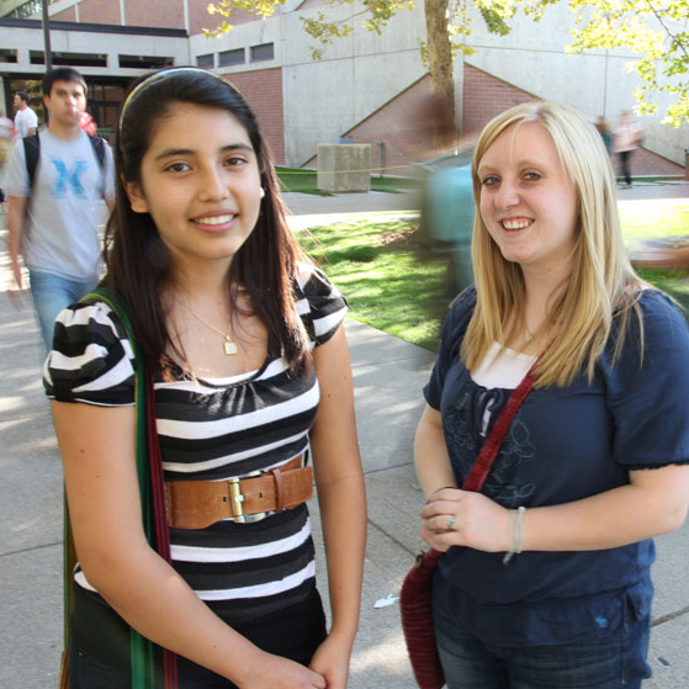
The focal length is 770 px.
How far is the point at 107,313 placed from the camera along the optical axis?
4.60ft

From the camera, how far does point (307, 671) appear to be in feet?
4.90

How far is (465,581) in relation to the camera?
1.60m

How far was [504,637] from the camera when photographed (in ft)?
5.07

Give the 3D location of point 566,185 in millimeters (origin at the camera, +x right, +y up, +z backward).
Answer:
(432, 310, -1500)

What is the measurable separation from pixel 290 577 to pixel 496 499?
1.47ft

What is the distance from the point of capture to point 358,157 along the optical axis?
744 inches

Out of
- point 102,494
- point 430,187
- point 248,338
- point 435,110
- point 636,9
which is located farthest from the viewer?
point 636,9

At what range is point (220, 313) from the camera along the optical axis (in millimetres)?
1605

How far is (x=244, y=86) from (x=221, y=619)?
29.5m

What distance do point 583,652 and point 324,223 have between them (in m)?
12.0

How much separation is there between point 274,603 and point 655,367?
860mm

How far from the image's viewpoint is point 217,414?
4.70 ft

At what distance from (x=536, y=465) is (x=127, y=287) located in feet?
2.80

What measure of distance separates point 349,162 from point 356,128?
21.7ft

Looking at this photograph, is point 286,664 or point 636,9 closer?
point 286,664

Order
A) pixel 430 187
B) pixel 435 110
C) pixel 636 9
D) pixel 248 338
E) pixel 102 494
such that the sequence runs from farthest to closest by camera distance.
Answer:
pixel 636 9 > pixel 435 110 > pixel 430 187 > pixel 248 338 > pixel 102 494

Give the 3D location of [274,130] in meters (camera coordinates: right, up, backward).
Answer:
(-2.55, 7.80, -28.14)

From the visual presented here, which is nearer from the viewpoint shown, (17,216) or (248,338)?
(248,338)

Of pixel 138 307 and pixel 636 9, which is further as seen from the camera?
pixel 636 9

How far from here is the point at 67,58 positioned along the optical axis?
32597 millimetres

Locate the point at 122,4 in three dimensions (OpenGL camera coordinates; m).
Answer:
(-10.72, 16.45, -37.51)

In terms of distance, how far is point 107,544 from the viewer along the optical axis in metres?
1.34
